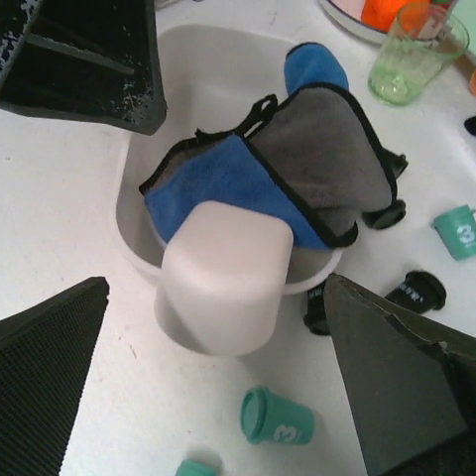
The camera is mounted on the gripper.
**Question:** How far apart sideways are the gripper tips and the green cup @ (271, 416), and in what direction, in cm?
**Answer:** 4.1 to the right

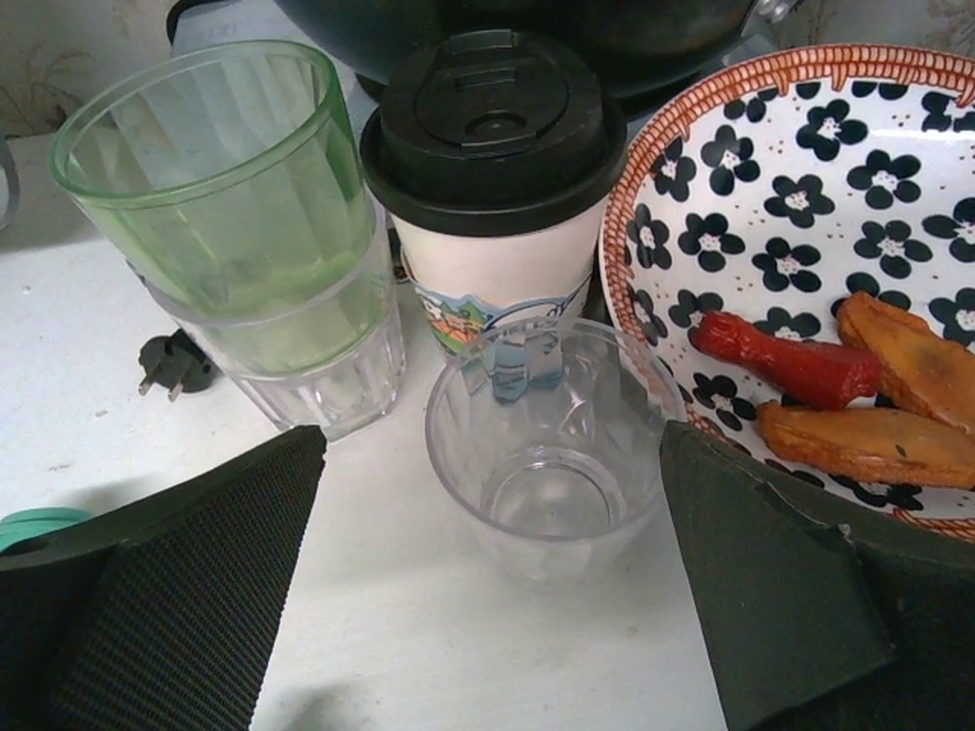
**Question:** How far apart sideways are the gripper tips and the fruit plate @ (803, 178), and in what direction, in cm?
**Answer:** 14.1 to the right

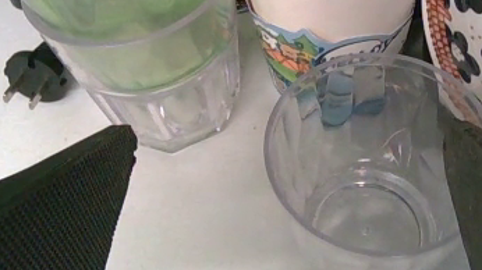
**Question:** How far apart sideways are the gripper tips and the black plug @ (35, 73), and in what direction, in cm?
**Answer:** 12.0 to the left

